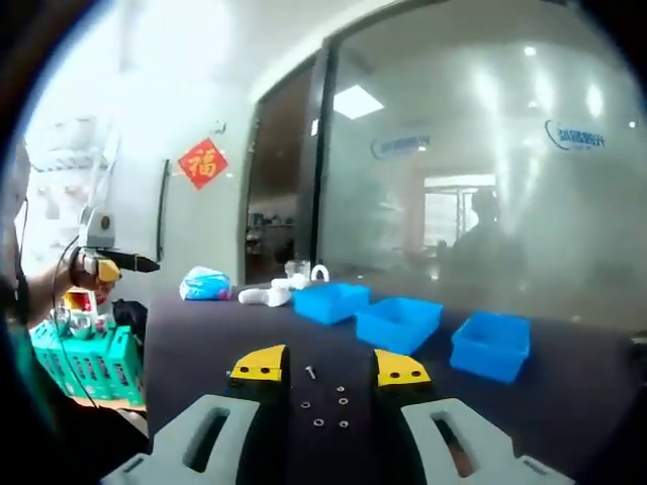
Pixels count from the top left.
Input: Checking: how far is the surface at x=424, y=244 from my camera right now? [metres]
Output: The camera is 0.636 m from the surface at x=424, y=244.
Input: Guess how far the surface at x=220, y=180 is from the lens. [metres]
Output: Depth: 1.493 m.
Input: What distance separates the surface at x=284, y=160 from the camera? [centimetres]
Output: Depth: 132.5 cm.
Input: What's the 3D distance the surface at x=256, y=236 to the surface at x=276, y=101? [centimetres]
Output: Approximately 116.3 cm.
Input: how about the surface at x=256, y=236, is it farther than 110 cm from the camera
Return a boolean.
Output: True
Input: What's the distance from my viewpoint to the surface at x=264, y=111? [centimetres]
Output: It's roughly 155.3 cm from the lens.
